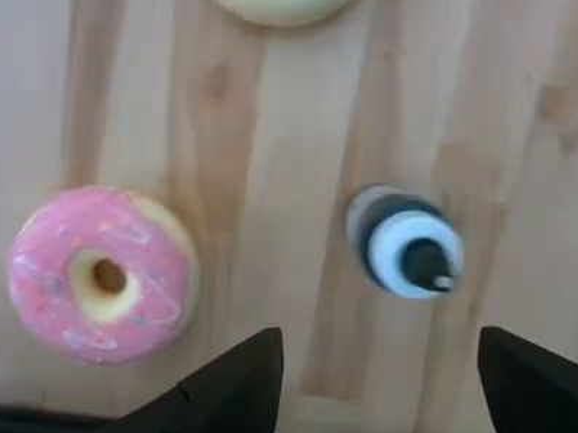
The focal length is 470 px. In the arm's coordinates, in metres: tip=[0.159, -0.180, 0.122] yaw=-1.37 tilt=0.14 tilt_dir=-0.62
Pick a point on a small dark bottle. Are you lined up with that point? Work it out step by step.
Small dark bottle: at (407, 254)
Spot straight below the gripper: (334, 235)
Offset right in the picture ~ 0.014 m
Offset up in the picture ~ 0.013 m, after correcting for the viewing angle (in raw pixels, the point is below the landing spot)
Picture right, in the arm's axes = (cos(yaw), sin(yaw)) = (cos(-1.37), sin(-1.37)) = (0.199, -0.980)
Picture up, in the arm's axes = (-sin(yaw), cos(yaw)) = (0.980, 0.199)
Move = offset right * picture right + offset up * picture up = 0.014 * (0.199, -0.980) + 0.013 * (0.980, 0.199) = (0.016, -0.011) m
Goal = tip + move = (0.159, -0.180) + (0.016, -0.011) = (0.175, -0.191) m
Length of the move = sqrt(0.016**2 + (-0.011)**2) = 0.019 m
Lined up (within 0.02 m)? 0.019 < 0.02, so yes
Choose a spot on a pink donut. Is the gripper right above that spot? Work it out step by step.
Pink donut: at (103, 272)
Spot straight below the gripper: (334, 235)
Offset right in the picture ~ -0.109 m
Offset up in the picture ~ -0.011 m
Picture right, in the arm's axes = (cos(yaw), sin(yaw)) = (cos(-1.37), sin(-1.37)) = (0.199, -0.980)
Picture up, in the arm's axes = (-sin(yaw), cos(yaw)) = (0.980, 0.199)
Move = offset right * picture right + offset up * picture up = -0.109 * (0.199, -0.980) + (-0.011) * (0.980, 0.199) = (-0.032, 0.105) m
Goal = tip + move = (0.159, -0.180) + (-0.032, 0.105) = (0.127, -0.075) m
Length of the move = sqrt((-0.032)**2 + 0.105**2) = 0.110 m
Lined up (within 0.02 m)? 0.110 >= 0.02, so no
